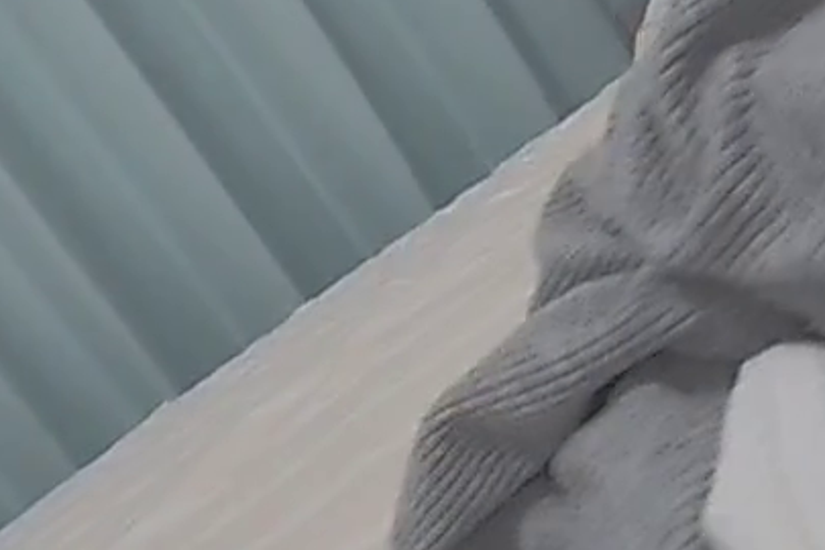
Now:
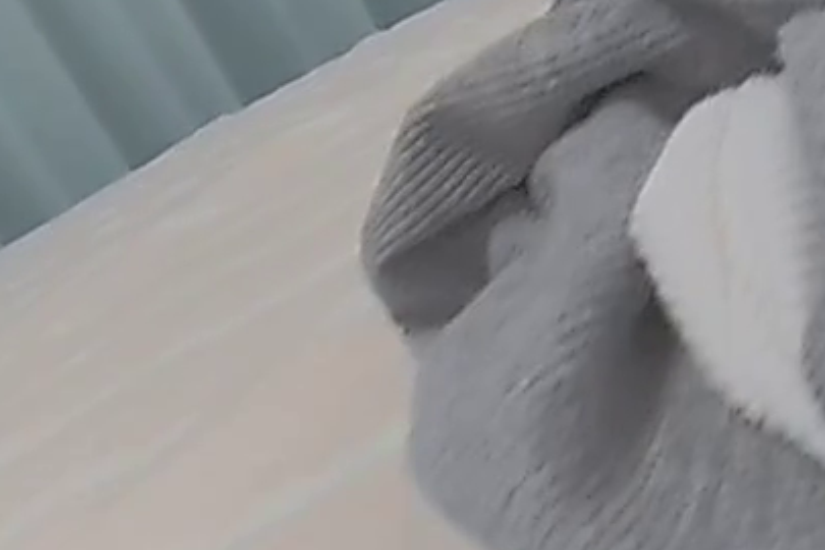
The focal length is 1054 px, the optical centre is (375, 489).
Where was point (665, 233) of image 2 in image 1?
[744, 530]
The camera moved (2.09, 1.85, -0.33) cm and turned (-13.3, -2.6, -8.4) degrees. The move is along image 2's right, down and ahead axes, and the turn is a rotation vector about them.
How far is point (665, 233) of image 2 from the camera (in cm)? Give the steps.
Same point in image 1: (744, 530)
Lens distortion: too large to triangulate
Estimated depth ≈ 15.6 cm
